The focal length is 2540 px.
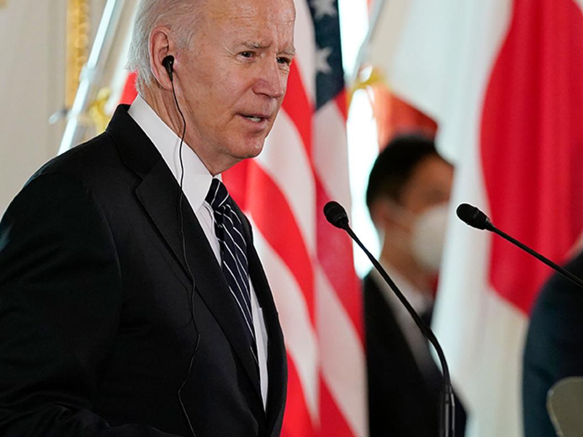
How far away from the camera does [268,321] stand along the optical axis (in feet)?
14.2

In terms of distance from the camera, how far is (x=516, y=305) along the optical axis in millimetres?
8639

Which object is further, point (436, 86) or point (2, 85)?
point (436, 86)

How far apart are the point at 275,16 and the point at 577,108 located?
4834 millimetres

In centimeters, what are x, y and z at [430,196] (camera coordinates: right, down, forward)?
(47, -7, 863)

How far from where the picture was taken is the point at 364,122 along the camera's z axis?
370 inches

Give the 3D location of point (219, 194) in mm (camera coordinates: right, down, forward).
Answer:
(-122, -41, 4317)

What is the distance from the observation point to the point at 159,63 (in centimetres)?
420

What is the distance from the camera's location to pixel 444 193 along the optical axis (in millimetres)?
8713

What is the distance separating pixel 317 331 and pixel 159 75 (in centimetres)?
318

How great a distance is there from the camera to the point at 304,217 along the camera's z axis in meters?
6.88

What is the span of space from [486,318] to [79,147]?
4748mm

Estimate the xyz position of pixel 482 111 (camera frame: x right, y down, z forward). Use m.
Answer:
(0.66, -0.37, 8.70)

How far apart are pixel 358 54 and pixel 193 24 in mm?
3841

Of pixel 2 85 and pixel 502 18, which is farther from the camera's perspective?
pixel 502 18

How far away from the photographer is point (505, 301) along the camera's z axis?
8.63m

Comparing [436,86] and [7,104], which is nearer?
[7,104]

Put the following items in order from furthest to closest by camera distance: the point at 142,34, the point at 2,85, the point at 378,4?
the point at 378,4 > the point at 2,85 > the point at 142,34

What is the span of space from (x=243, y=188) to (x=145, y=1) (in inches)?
105

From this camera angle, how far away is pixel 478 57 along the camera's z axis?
8.76 m

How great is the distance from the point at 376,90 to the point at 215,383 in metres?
5.67

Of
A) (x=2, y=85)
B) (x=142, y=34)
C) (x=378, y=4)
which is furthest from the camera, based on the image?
(x=378, y=4)

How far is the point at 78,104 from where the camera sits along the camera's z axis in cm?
624
